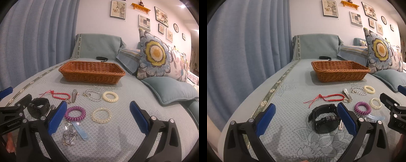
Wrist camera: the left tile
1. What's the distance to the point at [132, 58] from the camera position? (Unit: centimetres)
About 64.0 centimetres.
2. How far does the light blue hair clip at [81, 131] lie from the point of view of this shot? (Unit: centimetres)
About 12.8 centimetres.
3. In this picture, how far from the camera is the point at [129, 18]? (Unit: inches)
About 42.2 inches.
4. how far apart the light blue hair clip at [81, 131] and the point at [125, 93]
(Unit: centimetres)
About 22.3 centimetres.
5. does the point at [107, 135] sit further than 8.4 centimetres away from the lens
Yes.
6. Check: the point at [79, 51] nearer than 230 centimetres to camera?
Yes.
